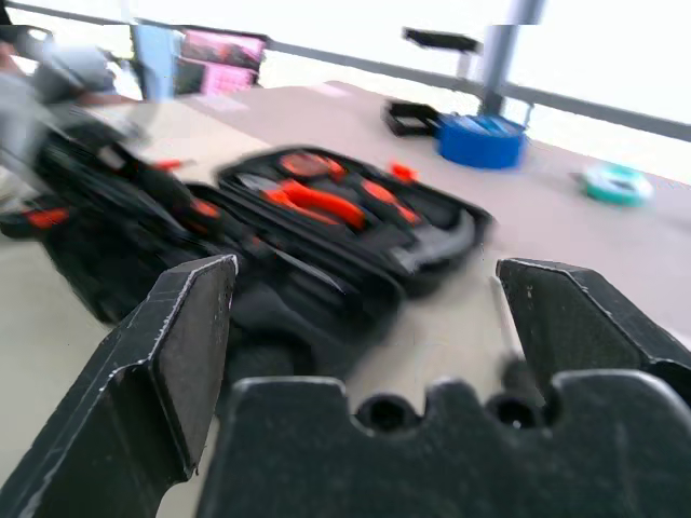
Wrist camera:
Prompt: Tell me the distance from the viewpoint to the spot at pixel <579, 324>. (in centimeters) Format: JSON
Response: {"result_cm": 7.2}

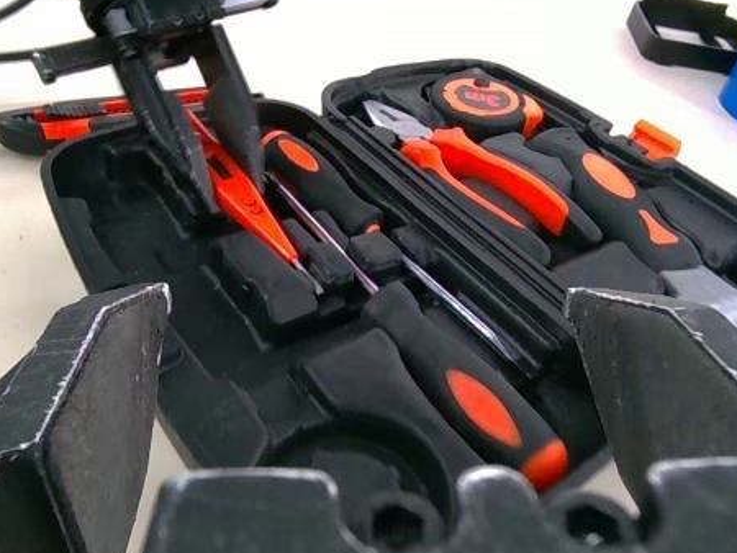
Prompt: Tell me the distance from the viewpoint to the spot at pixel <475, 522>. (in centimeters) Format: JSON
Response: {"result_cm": 4.9}

